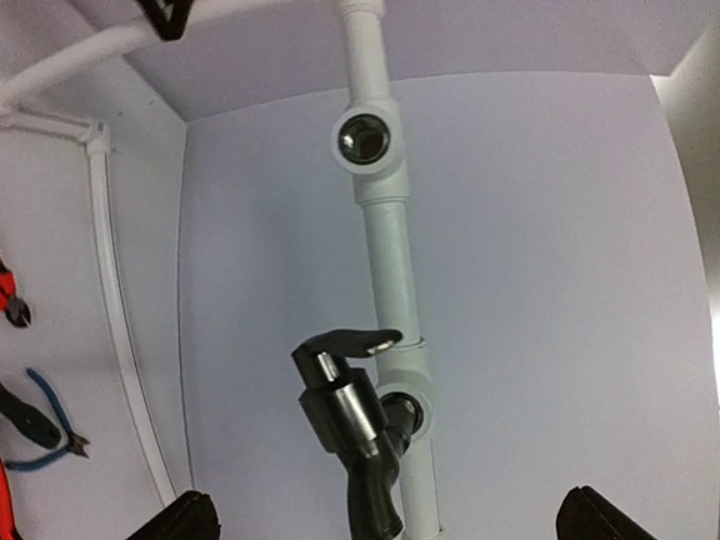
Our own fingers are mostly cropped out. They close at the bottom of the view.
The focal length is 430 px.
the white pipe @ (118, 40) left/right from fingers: left 199 mm
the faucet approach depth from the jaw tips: 60 mm
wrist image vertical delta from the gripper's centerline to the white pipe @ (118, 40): up 157 mm
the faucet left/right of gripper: left
